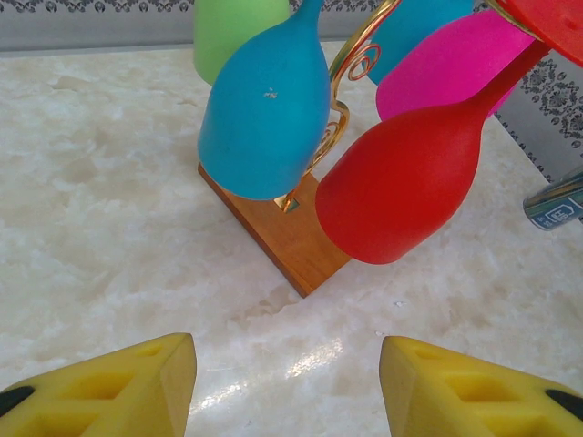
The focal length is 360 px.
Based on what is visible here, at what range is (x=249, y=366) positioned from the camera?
1.215 feet

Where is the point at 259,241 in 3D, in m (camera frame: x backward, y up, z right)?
(-0.430, -0.024, -0.031)

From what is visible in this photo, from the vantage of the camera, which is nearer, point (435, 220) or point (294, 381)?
point (435, 220)

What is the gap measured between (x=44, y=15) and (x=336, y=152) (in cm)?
44.5

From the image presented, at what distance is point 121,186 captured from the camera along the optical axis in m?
0.427

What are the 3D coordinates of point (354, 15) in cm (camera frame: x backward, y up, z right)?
(-70.2, 40.8, 13.7)

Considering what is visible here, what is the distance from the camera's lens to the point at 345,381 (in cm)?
38.9

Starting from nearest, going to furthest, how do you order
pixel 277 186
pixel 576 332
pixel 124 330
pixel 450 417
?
1. pixel 450 417
2. pixel 277 186
3. pixel 124 330
4. pixel 576 332

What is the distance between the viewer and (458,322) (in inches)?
18.29

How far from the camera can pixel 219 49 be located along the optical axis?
0.922 feet

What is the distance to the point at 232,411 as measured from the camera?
1.136ft

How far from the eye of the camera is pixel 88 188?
16.28 inches

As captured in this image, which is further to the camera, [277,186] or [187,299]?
[187,299]

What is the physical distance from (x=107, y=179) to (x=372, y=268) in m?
0.347

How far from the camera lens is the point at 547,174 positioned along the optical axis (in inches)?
28.66

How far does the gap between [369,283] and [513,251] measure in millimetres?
269

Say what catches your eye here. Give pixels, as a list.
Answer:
- blue glass [265,109]

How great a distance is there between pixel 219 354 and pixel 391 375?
1.032ft
